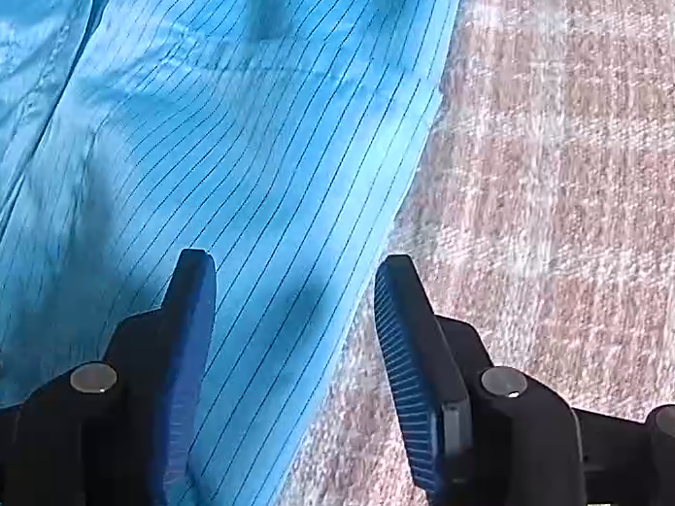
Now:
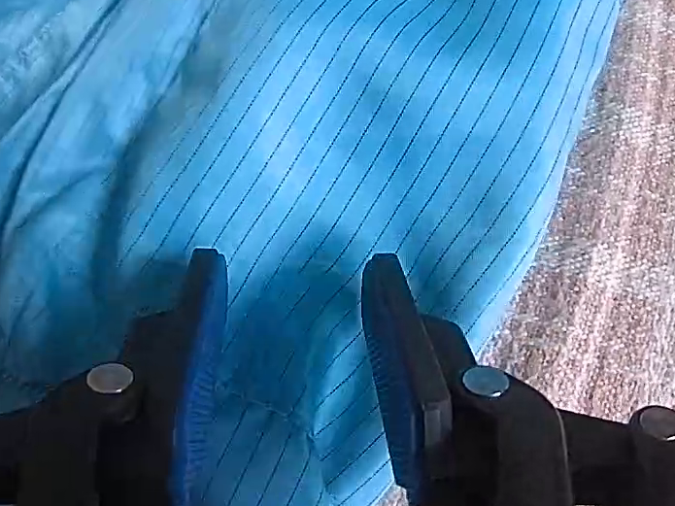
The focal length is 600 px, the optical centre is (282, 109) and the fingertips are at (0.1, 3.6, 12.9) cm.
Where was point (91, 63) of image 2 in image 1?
[0, 247]
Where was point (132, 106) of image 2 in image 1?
[40, 281]
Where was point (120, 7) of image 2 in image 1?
[17, 191]
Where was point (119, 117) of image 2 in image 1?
[32, 290]
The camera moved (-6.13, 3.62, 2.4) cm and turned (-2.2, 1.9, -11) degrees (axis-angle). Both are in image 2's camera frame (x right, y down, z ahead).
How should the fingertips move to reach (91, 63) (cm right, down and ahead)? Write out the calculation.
Same point in image 1: (0, 247)
Lens distortion: too large to triangulate
Depth by eye: about 17.1 cm
Right of the camera: about -5.6 cm
Down from the camera: about -1.4 cm
Offset = (right, down, depth) - fingertips = (-5.6, -1.4, 17.1) - (0.1, 3.6, 12.9) = (-5.7, -5.0, 4.2) cm
Would closing now pinch that exact spot? no
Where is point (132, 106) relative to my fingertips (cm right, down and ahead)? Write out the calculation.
Same point in image 1: (40, 281)
Lens distortion: too large to triangulate
Depth by eye: about 16.4 cm
Right of the camera = (x - centre x) * depth / focal length = (132 - 282) * 16.4 / 600 = -4.1 cm
Down from the camera = (y - centre y) * depth / focal length = (106 - 109) * 16.4 / 600 = -0.1 cm
Offset = (right, down, depth) - fingertips = (-4.1, -0.1, 16.4) - (0.1, 3.6, 12.9) = (-4.2, -3.7, 3.5) cm
Would closing now pinch that exact spot? no
